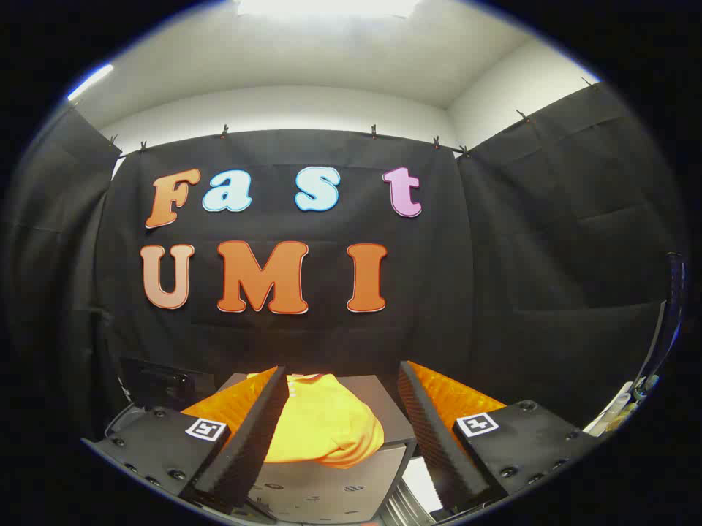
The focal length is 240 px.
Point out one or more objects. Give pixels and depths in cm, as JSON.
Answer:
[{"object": "yellow garment", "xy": [326, 427], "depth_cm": 33.9}, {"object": "black cloth wall", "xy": [527, 277], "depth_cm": 95.8}, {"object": "dark box-like stand", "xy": [392, 431], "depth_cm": 36.8}]

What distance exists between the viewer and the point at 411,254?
1197mm

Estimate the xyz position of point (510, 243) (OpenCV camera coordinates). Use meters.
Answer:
(0.856, -0.128, 1.076)

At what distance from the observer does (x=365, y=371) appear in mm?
1032

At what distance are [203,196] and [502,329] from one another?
173.7 cm

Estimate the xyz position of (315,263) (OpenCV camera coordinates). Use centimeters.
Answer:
(-15.8, 0.1, 106.0)

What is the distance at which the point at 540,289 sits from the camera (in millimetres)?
883

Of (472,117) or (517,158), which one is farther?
(472,117)

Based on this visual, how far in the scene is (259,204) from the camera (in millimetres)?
1065

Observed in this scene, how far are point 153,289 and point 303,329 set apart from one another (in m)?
0.773

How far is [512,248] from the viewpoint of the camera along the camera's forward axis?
105.9cm

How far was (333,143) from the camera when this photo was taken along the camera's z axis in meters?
1.243

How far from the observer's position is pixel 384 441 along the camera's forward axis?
0.331m

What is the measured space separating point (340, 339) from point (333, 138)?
4.182 ft

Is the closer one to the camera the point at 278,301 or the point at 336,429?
the point at 336,429

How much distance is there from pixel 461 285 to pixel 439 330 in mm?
313

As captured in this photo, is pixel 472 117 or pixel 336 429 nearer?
pixel 336 429

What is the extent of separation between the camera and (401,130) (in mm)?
1427
